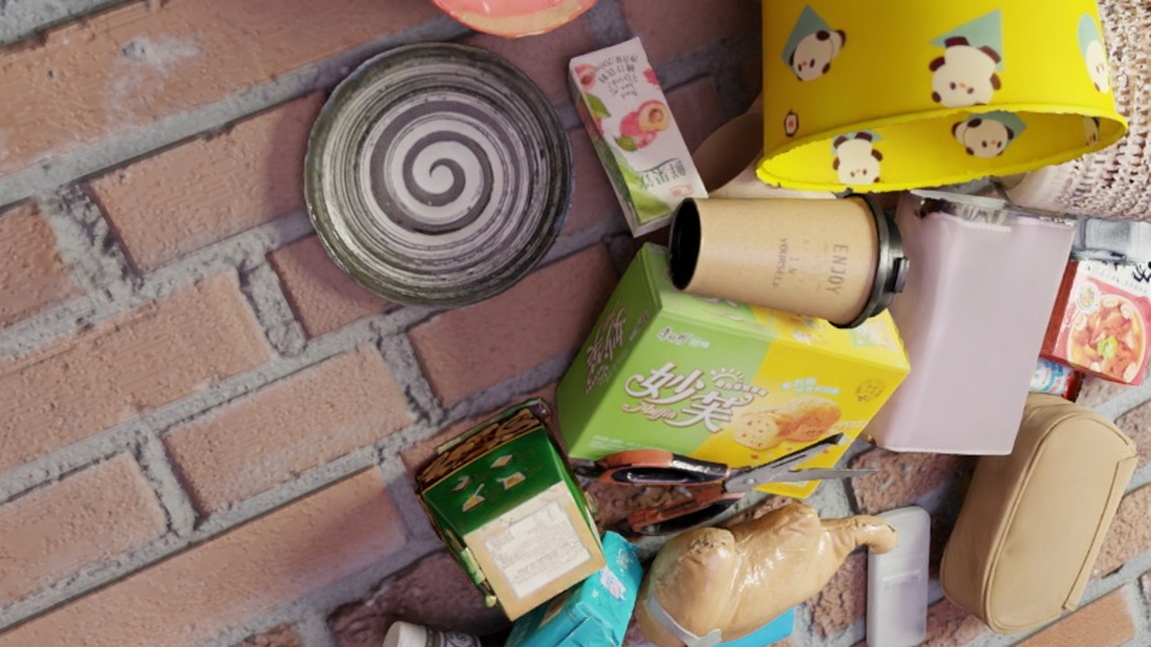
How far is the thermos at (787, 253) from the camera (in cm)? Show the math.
Edges: (668, 261), (907, 261)
Real size parallel to the image plane ≈ 15.7 cm
Size in the image = 907 − 668 = 239 px
Focal length ≈ 1310 px
Distance = focal length × real size ÷ size in the image = 1310 × 15.7 ÷ 239 = 86.1 cm
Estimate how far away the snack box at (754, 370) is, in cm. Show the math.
Edges: (562, 375), (907, 372)
Real size parallel to the image plane ≈ 25.0 cm
Size in the image = √((907 − 562)² + (375 − 372)²) = 345 px
Distance = focal length × real size ÷ size in the image = 1310 × 25.0 ÷ 345 = 94.9 cm
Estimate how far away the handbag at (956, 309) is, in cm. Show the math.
Edges: (985, 207), (948, 454)
Real size parallel to the image plane ≈ 19.6 cm
Size in the image = √((985 − 948)² + (454 − 207)²) = 250 px
Distance = focal length × real size ÷ size in the image = 1310 × 19.6 ÷ 250 = 102.7 cm
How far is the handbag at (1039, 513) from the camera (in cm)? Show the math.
Edges: (1080, 405), (989, 627)
Real size parallel to the image plane ≈ 20.8 cm
Size in the image = √((1080 − 989)² + (627 − 405)²) = 240 px
Distance = focal length × real size ÷ size in the image = 1310 × 20.8 ÷ 240 = 113.5 cm
